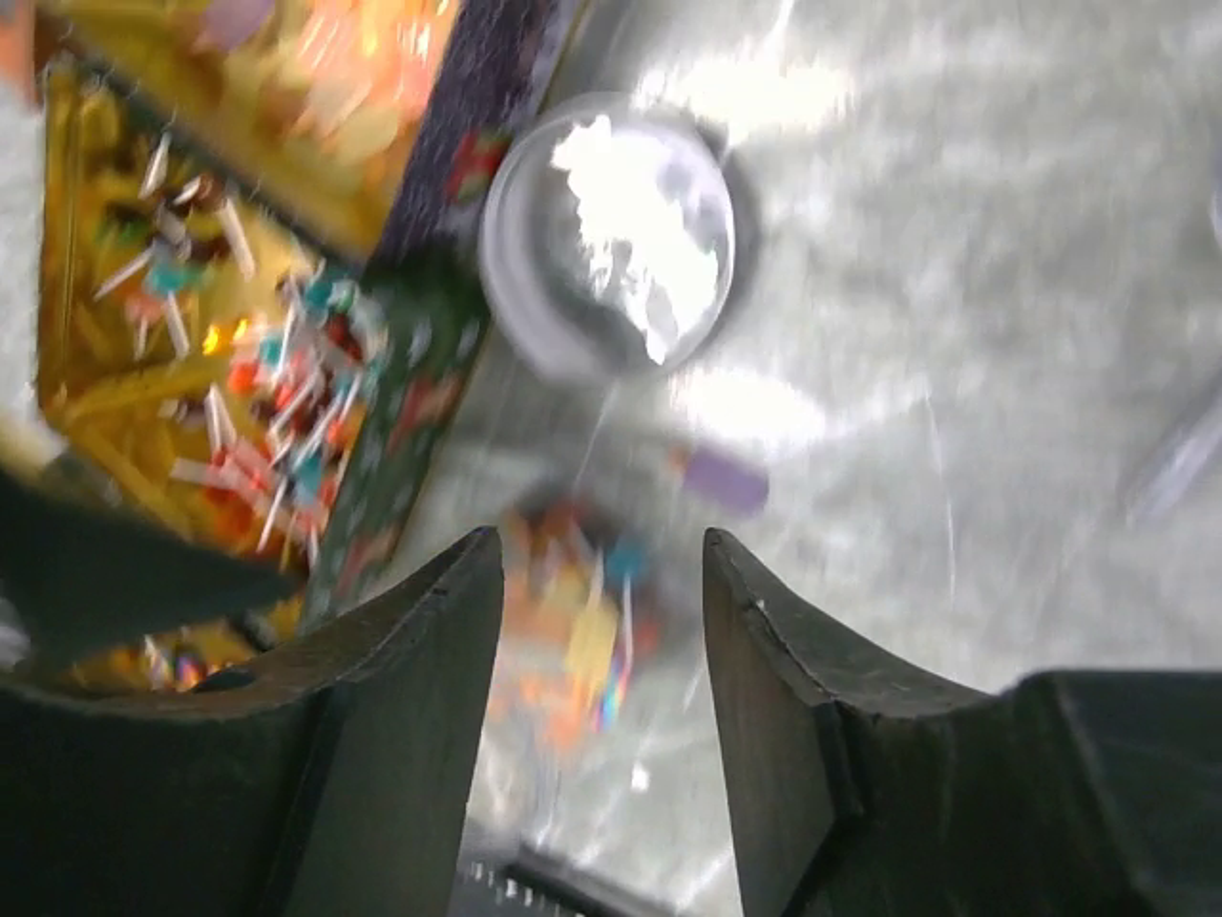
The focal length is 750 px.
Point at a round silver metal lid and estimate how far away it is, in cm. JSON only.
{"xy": [608, 214], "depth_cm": 24.1}
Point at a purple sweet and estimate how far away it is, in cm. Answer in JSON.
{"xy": [222, 33], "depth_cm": 26.9}
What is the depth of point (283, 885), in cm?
6.3
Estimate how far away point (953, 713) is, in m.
0.04
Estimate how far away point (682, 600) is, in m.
0.28
